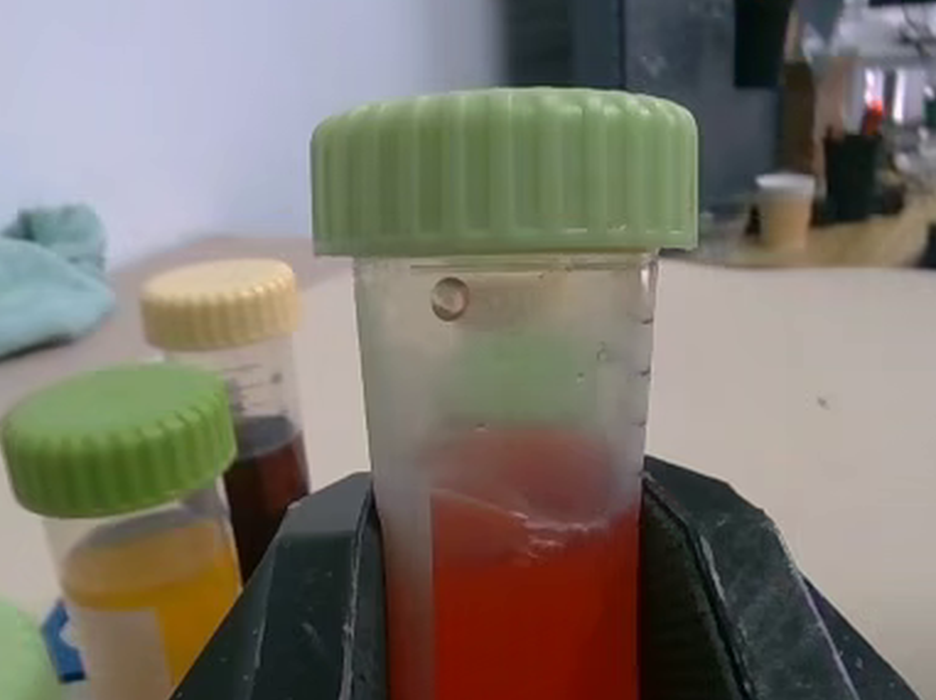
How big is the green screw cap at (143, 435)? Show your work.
Real size ~ 3.3 cm
Opposite edges: (6, 463), (230, 418)
Apparent size = sqrt((230 - 6)**2 + (463 - 418)**2) = 228 px
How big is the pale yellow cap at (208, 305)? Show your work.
Real size ~ 3.3 cm
Opposite edges: (141, 313), (297, 296)
Apparent size = sqrt((297 - 141)**2 + (313 - 296)**2) = 157 px
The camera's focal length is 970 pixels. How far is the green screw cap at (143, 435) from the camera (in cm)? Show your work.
Depth = focal length * real size / apparent size = 970 * 3.3 / 228 = 14.0 cm
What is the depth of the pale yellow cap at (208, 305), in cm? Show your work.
Depth = focal length * real size / apparent size = 970 * 3.3 / 157 = 20.4 cm
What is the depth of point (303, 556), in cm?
7.9
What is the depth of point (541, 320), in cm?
7.6
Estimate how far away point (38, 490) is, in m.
0.139
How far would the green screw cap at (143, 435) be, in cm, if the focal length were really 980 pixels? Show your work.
Depth = focal length * real size / apparent size = 980 * 3.3 / 228 = 14.2 cm
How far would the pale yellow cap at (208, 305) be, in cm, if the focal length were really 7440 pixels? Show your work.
Depth = focal length * real size / apparent size = 7440 * 3.3 / 157 = 156.4 cm
